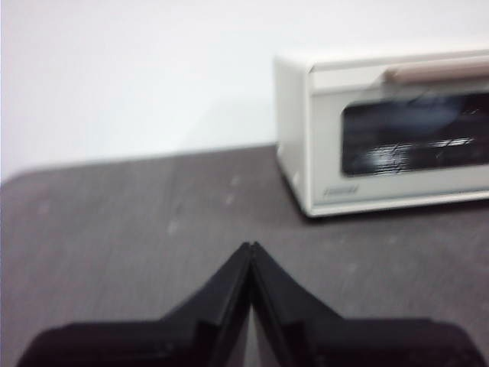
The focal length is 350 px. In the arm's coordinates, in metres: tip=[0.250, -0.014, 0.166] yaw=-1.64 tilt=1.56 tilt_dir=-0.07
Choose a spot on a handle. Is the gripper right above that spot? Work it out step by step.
Handle: pixel (474, 69)
Spot straight below the gripper: below the image
Offset right in the image ≈ 0.220 m
Offset up in the image ≈ 0.251 m
Image right, in the arm's axes = (cos(yaw), sin(yaw)) = (cos(-1.64), sin(-1.64)) = (-0.069, -0.998)
Image up, in the arm's axes = (-sin(yaw), cos(yaw)) = (0.998, -0.069)
Move = offset right · image right + offset up · image up = 0.220 · (-0.069, -0.998) + 0.251 · (0.998, -0.069) = (0.235, -0.237) m
Goal = tip + move = (0.250, -0.014) + (0.235, -0.237) = (0.485, -0.251) m
Length of the move = √(0.235² + (-0.237)²) = 0.334 m
Lined up (within 0.02 m)? 0.334 ≥ 0.02, so no
